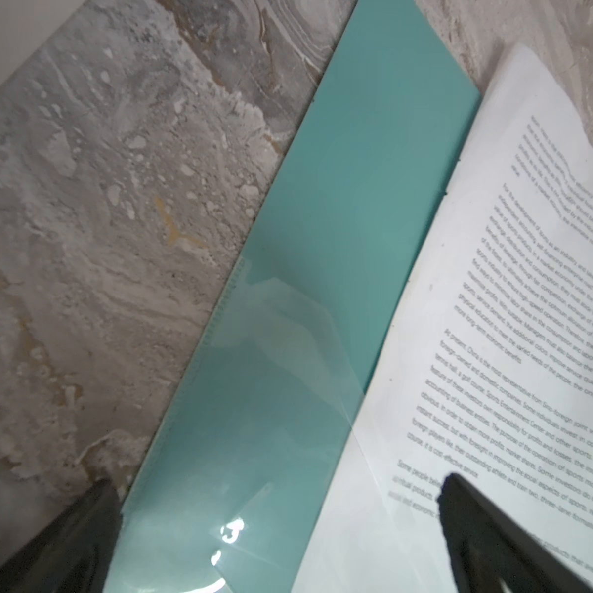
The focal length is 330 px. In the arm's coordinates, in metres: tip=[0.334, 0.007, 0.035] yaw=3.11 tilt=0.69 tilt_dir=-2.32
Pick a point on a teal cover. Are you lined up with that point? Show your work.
Teal cover: pixel (229, 488)
Going straight down, the gripper lands at: (239, 461)
Offset right in the picture ≈ -0.004 m
Offset up in the picture ≈ -0.008 m
Picture right, in the arm's axes = (cos(yaw), sin(yaw)) = (cos(3.11), sin(3.11)) = (-1.000, 0.032)
Picture up, in the arm's axes = (-sin(yaw), cos(yaw)) = (-0.032, -1.000)
Move = offset right × picture right + offset up × picture up = -0.004 × (-1.000, 0.032) + (-0.008) × (-0.032, -1.000) = (0.004, 0.008) m
New position = tip + move = (0.334, 0.007) + (0.004, 0.008) = (0.338, 0.015) m
Distance to move = √(0.004² + 0.008²) = 0.009 m
Lined up (within 0.02 m)? 0.009 < 0.02, so yes
